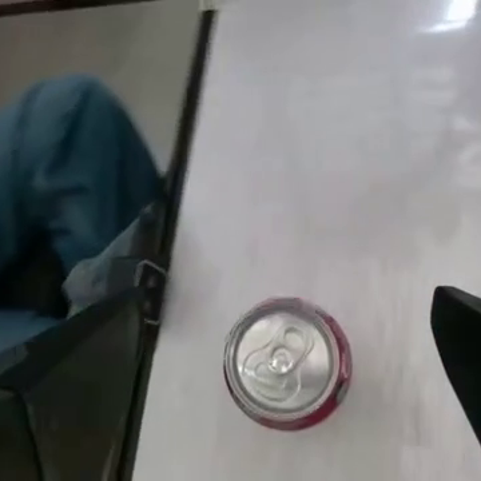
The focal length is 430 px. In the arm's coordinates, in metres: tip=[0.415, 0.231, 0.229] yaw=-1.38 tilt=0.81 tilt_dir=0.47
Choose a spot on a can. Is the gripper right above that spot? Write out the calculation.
Can: at (289, 361)
Spot straight below the gripper: (333, 364)
Gap right in the picture ≈ -0.021 m
Gap up in the picture ≈ 0.002 m
Picture right, in the arm's axes = (cos(yaw), sin(yaw)) = (cos(-1.38), sin(-1.38)) = (0.190, -0.982)
Picture up, in the arm's axes = (-sin(yaw), cos(yaw)) = (0.982, 0.190)
Move = gap right × picture right + gap up × picture up = -0.021 × (0.190, -0.982) + 0.002 × (0.982, 0.190) = (-0.002, 0.021) m
New position = tip + move = (0.415, 0.231) + (-0.002, 0.021) = (0.413, 0.252) m
Length of the move = √((-0.002)² + 0.021²) = 0.021 m
Lined up (within 0.02 m)? 0.021 ≥ 0.02, so no
